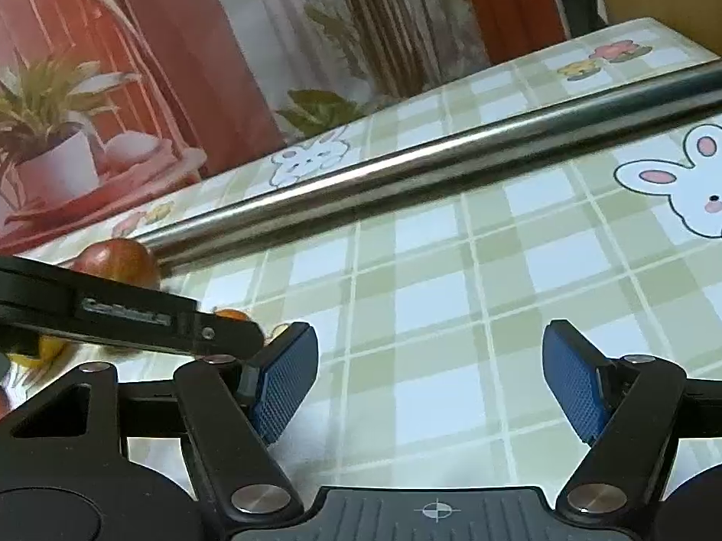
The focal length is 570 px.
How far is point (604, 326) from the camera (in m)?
0.21
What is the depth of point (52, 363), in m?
0.33
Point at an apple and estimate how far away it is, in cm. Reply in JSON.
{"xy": [117, 260], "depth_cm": 30.9}
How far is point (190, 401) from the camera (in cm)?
8.2
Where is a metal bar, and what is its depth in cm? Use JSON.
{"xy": [534, 131], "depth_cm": 32.5}
